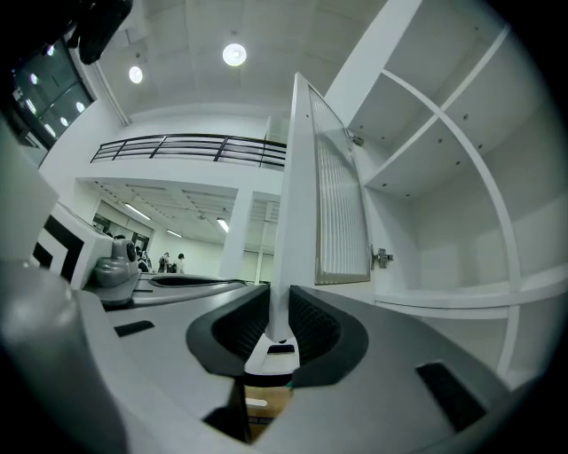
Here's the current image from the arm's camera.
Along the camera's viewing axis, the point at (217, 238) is 190.9 inches out.
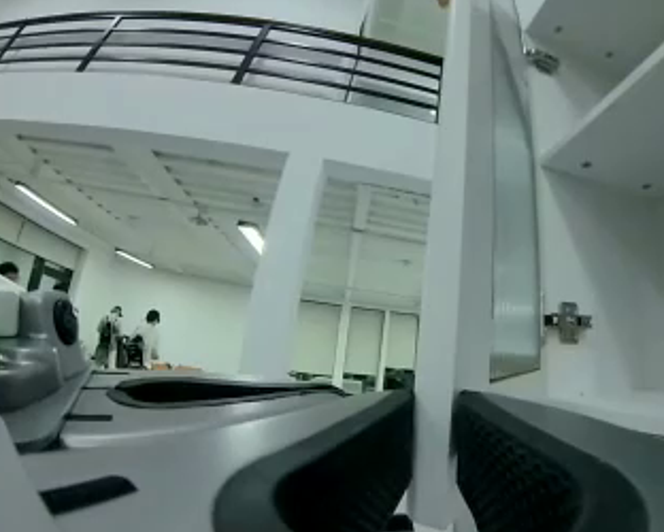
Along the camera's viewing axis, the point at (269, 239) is 71.6 inches out.
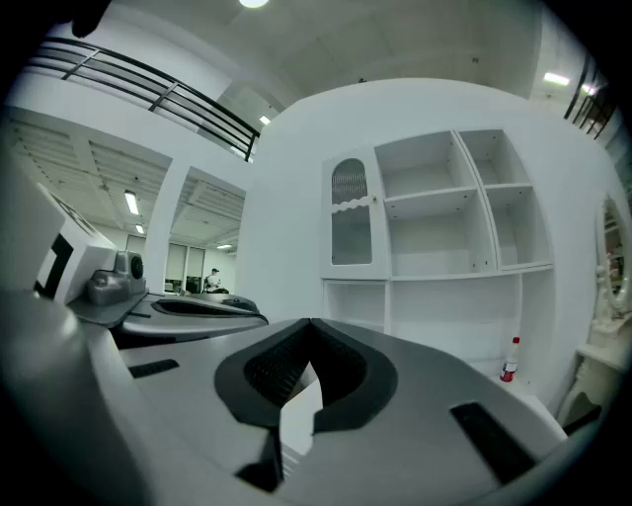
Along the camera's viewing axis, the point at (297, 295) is 41.0 inches out.
